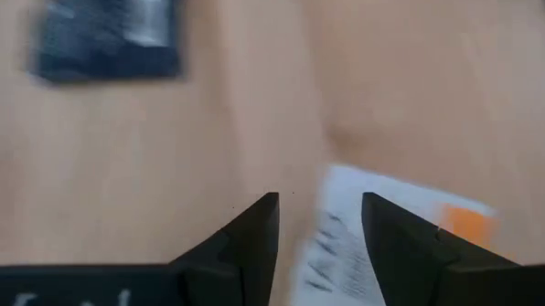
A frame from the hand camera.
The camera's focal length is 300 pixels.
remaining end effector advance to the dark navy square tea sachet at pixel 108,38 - 6.1 centimetres
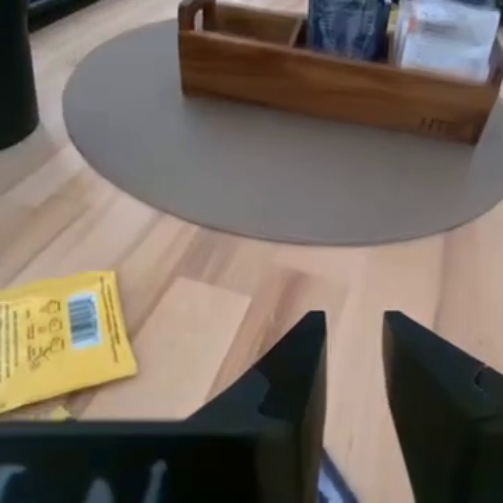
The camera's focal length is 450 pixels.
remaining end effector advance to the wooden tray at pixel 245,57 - 26.7 centimetres
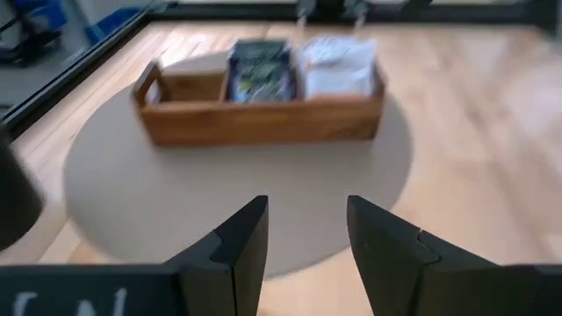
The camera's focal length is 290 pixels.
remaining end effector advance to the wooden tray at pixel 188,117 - 17.8 centimetres
